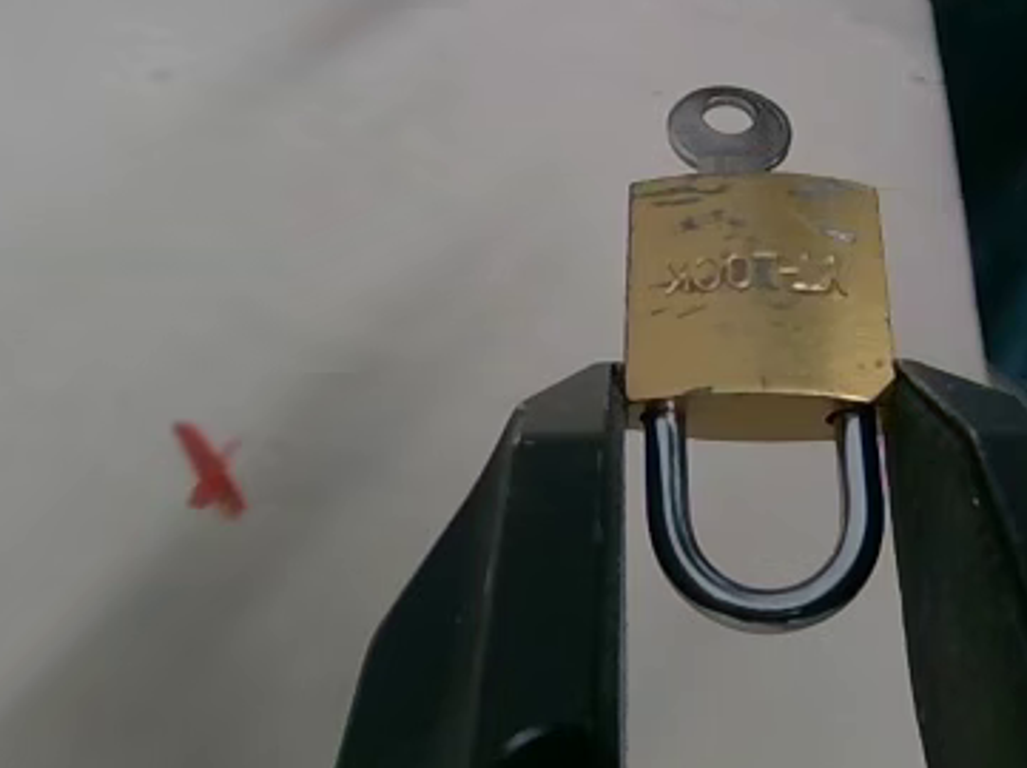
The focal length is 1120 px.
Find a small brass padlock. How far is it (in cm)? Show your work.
Position in the image: (755, 268)
Opposite edges: (627, 358), (891, 358)
Size in the image = 891 - 627 = 264 px
Real size ≈ 2.2 cm
Distance from the camera = focal length * real size / size in the image = 1120 * 2.2 / 264 = 9.3 cm
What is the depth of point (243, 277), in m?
0.178
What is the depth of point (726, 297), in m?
0.095
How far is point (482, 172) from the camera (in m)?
0.213
